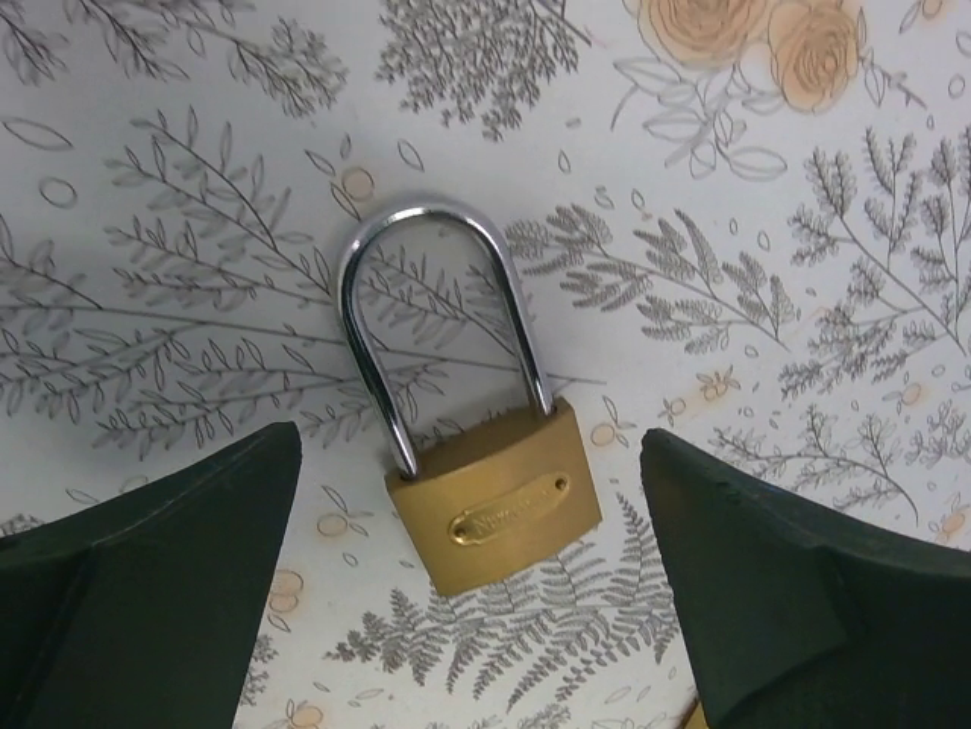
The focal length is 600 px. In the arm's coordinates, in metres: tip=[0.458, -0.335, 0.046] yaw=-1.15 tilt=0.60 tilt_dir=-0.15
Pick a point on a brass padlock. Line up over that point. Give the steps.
Brass padlock: pixel (496, 497)
Where the gripper would land: (441, 405)
Offset right in the image ≈ 0.012 m
Offset up in the image ≈ -0.023 m
Image right, in the arm's axes = (cos(yaw), sin(yaw)) = (cos(-1.15), sin(-1.15)) = (0.408, -0.913)
Image up, in the arm's axes = (-sin(yaw), cos(yaw)) = (0.913, 0.408)
Move = offset right * image right + offset up * image up = 0.012 * (0.408, -0.913) + (-0.023) * (0.913, 0.408) = (-0.016, -0.020) m
Goal = tip + move = (0.458, -0.335) + (-0.016, -0.020) = (0.442, -0.355) m
Length of the move = sqrt((-0.016)^2 + (-0.020)^2) = 0.026 m
Already lined up (within 0.02 m)? 0.026 >= 0.02, so no
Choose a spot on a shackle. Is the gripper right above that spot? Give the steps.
Shackle: pixel (433, 208)
Where the gripper would land: (441, 405)
Offset right in the image ≈ -0.001 m
Offset up in the image ≈ 0.054 m
Image right, in the arm's axes = (cos(yaw), sin(yaw)) = (cos(-1.15), sin(-1.15)) = (0.408, -0.913)
Image up, in the arm's axes = (-sin(yaw), cos(yaw)) = (0.913, 0.408)
Move = offset right * image right + offset up * image up = -0.001 * (0.408, -0.913) + 0.054 * (0.913, 0.408) = (0.049, 0.023) m
Goal = tip + move = (0.458, -0.335) + (0.049, 0.023) = (0.507, -0.312) m
Length of the move = sqrt(0.049^2 + 0.023^2) = 0.054 m
Lined up (within 0.02 m)? 0.054 >= 0.02, so no
